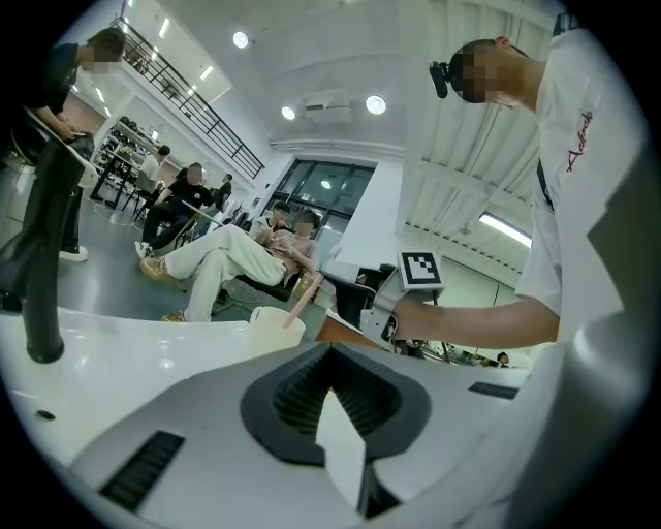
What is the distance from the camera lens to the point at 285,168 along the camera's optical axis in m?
5.420

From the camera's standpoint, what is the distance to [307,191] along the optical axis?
5.147 meters

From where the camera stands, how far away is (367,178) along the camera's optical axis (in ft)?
14.715

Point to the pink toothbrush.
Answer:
[307, 294]

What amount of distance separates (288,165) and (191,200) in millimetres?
5122

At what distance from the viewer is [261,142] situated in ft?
16.158

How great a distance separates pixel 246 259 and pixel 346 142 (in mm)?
4999

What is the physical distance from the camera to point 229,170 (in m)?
4.340

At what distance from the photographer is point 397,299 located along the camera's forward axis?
0.188 m

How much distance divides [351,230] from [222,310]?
3.287 meters

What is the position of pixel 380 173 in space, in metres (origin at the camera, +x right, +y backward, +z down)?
(1.452, -3.953, -2.537)

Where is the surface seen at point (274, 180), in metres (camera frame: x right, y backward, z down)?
(-2.068, -5.272, -3.081)

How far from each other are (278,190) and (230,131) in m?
2.695

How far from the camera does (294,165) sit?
564.7 centimetres

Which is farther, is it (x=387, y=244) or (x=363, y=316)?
(x=387, y=244)

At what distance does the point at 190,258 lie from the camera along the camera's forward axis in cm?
65.4

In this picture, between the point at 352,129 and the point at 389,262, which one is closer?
the point at 389,262

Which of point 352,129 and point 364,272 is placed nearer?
point 364,272
